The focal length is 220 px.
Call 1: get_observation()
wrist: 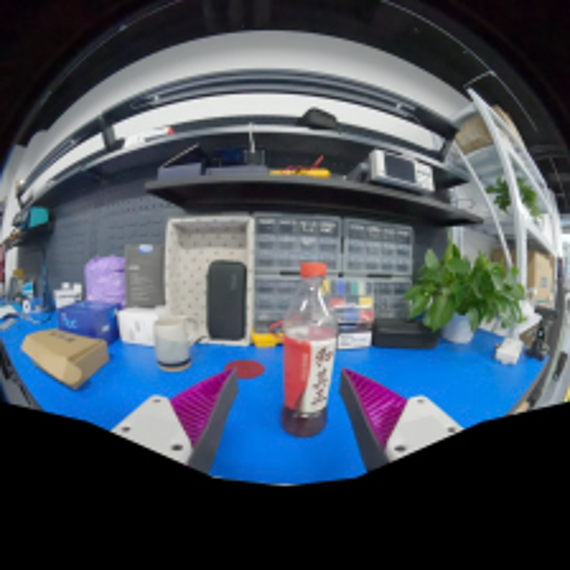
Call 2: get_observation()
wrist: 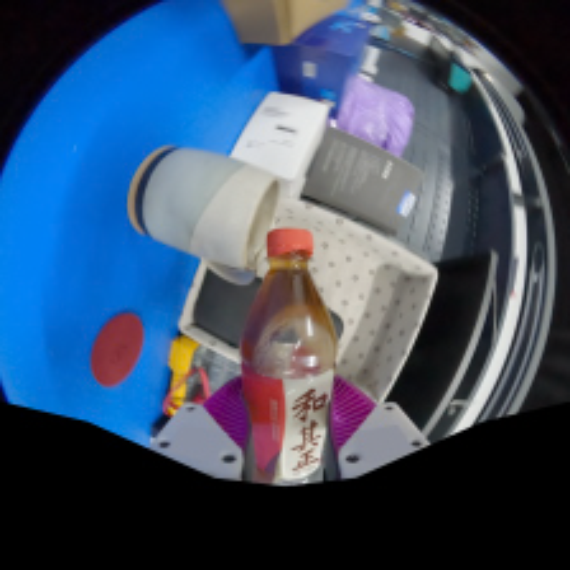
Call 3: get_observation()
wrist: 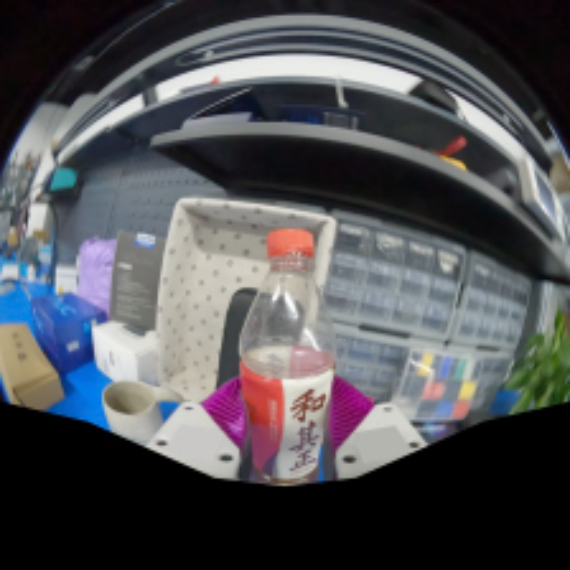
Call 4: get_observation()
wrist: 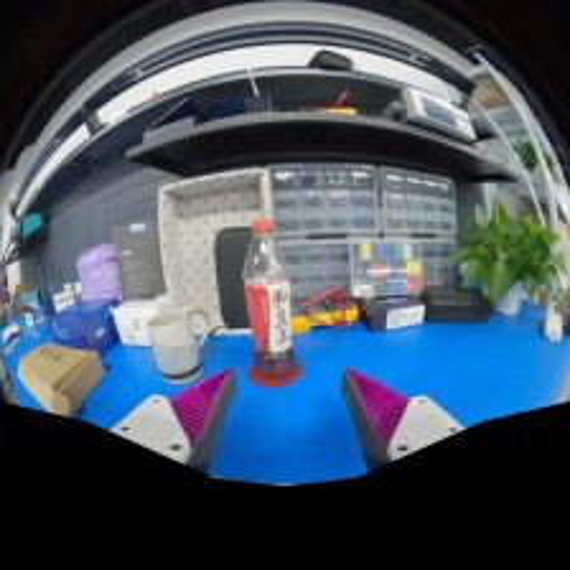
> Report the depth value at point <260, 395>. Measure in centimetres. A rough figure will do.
29 cm
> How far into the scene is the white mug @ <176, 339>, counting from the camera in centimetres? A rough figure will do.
30 cm
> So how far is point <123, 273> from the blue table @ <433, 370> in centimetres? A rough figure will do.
71 cm
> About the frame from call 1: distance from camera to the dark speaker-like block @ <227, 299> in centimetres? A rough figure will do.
58 cm
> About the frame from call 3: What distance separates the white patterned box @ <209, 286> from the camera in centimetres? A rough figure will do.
39 cm
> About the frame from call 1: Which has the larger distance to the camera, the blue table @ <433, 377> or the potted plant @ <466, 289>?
the potted plant
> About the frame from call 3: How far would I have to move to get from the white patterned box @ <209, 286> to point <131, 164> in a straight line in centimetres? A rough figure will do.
75 cm
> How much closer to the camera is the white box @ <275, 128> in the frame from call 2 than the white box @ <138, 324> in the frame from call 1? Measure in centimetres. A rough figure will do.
26 cm
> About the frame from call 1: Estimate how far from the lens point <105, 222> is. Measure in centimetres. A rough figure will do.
75 cm
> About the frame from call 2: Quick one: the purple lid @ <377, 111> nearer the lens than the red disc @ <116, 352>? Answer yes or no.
no
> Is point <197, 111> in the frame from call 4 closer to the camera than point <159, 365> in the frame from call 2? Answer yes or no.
no
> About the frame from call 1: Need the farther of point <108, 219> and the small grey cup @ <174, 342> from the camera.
point <108, 219>
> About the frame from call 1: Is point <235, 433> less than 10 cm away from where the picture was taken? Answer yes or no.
no
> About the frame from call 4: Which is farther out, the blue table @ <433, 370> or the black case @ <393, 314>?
the black case
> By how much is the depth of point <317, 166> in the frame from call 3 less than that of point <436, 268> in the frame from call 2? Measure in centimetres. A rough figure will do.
12 cm
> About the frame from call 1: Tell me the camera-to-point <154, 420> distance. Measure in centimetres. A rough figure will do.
7 cm
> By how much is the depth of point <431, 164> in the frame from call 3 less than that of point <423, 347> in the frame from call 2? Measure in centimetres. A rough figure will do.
19 cm
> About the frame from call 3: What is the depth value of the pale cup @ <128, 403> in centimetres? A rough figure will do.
20 cm
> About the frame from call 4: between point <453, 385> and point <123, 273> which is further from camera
point <123, 273>
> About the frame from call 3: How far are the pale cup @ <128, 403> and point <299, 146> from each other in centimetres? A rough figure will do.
41 cm
